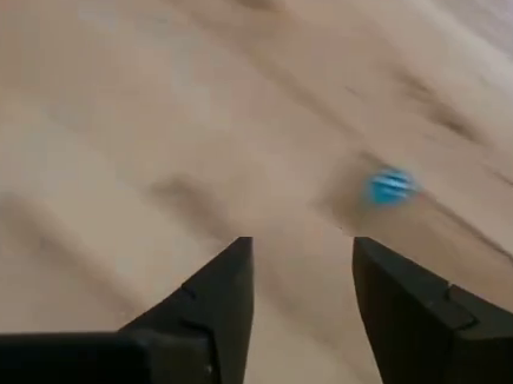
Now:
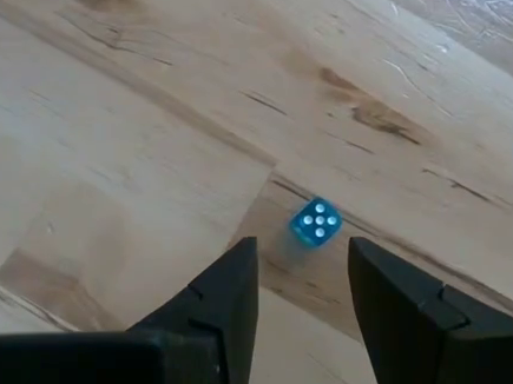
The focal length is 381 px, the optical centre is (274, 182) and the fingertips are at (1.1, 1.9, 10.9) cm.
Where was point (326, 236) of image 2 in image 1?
[395, 196]
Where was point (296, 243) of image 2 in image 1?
[370, 199]
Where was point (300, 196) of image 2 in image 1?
[378, 164]
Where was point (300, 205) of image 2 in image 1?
[377, 171]
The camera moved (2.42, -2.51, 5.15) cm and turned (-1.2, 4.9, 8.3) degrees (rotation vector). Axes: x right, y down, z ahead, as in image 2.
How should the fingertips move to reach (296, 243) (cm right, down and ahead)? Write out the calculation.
Same point in image 1: (370, 199)
Lens distortion: small
Without the rotation = (370, 199) rotated by (1.2, -4.9, -8.3) degrees = (337, 179)
Parallax in y = 179 - 243 = -64 px
Pixels from centre = 179 - 182 = -3 px
Depth = (focal length · move down - pixels from centre · move ahead) / parallax = (381 · (-2.51) - (-3) · 5.15) / (-64) = (-956.31 - (-15.45)) / (-64) = -940.86 / (-64) = 14.7 cm
Right of the camera = (x - centre x) · depth / focal length = (296 - 274) · 14.7 / 381 = 0.8 cm
Down from the camera = (y - centre y) · depth / focal length = (243 - 182) · 14.7 / 381 = 2.4 cm
Offset = (right, down, depth) - fingertips = (0.8, 2.4, 14.7) - (1.1, 1.9, 10.9) = (-0.3, 0.5, 3.8) cm
Between the fingers? no
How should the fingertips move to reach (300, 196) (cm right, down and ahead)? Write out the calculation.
Same point in image 1: (378, 164)
Lens distortion: small
Without the rotation = (378, 164) rotated by (1.2, -4.9, -8.3) degrees = (340, 144)
Parallax in y = 144 - 196 = -52 px
Pixels from centre = 144 - 182 = -38 px
Depth = (focal length · move down - pixels from centre · move ahead) / parallax = (381 · (-2.51) - (-38) · 5.15) / (-52) = (-956.31 - (-195.7)) / (-52) = -760.61 / (-52) = 14.6 cm
Right of the camera = (x - centre x) · depth / focal length = (300 - 274) · 14.6 / 381 = 1.0 cm
Down from the camera = (y - centre y) · depth / focal length = (196 - 182) · 14.6 / 381 = 0.5 cm
Offset = (right, down, depth) - fingertips = (1.0, 0.5, 14.6) - (1.1, 1.9, 10.9) = (-0.1, -1.4, 3.7) cm
Between the fingers? no
